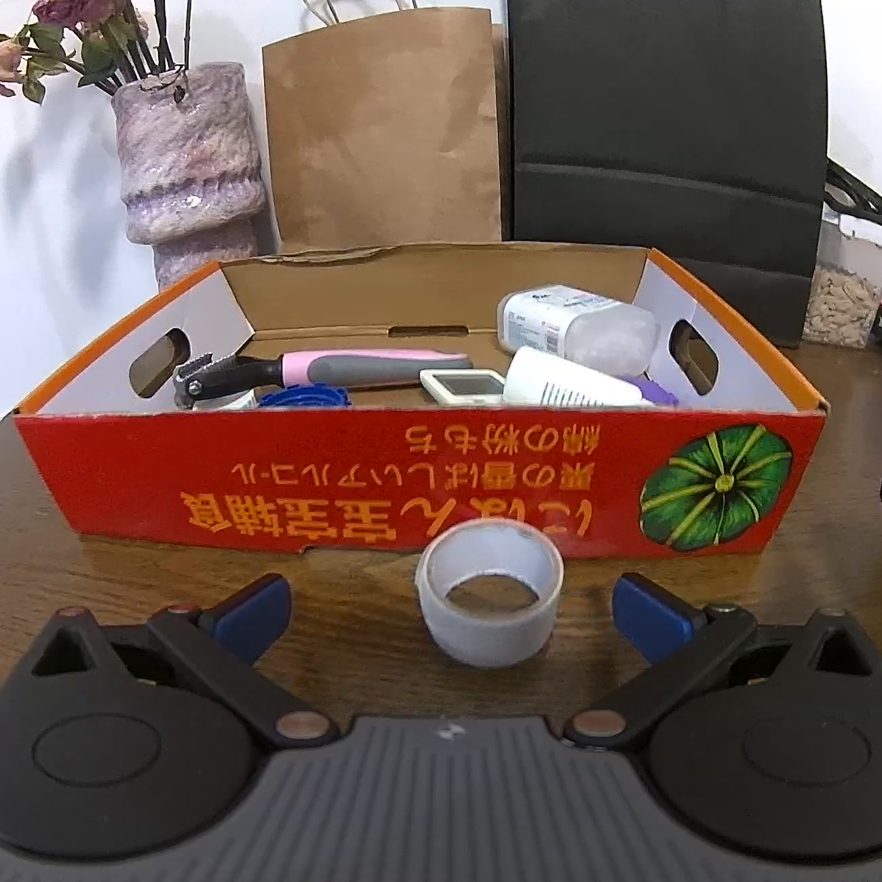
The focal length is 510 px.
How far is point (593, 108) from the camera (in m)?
0.283
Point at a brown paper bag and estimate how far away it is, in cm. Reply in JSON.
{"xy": [382, 108], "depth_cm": 33.2}
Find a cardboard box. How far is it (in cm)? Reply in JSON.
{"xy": [389, 469], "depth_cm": 15.9}
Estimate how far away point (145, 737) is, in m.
0.049
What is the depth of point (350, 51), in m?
0.310
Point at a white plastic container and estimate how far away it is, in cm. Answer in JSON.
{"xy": [597, 332], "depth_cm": 27.3}
